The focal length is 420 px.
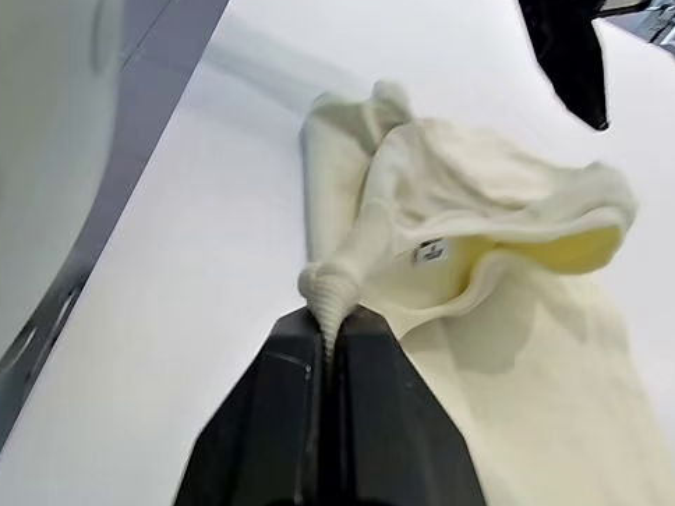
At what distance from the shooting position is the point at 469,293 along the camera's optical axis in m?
0.201

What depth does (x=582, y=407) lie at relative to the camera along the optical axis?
0.207 metres

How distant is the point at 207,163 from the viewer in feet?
0.744

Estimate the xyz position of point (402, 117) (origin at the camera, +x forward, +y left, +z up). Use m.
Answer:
(0.289, -0.043, 0.089)

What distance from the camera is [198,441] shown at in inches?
2.41

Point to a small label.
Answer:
[433,251]

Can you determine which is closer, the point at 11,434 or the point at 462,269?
the point at 11,434

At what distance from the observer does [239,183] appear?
0.741ft

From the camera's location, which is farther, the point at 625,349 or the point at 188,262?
the point at 625,349

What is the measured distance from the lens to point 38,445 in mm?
125

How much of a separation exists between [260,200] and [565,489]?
0.196m

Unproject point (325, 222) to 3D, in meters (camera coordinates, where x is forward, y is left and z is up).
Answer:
(0.221, 0.006, 0.016)

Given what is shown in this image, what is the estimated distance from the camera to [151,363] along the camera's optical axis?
0.500 ft

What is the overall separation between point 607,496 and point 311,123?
0.251 m

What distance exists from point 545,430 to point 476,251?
0.089 m

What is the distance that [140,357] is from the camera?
0.152 meters

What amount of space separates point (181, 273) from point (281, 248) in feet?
0.160

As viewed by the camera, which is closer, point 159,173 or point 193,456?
point 193,456
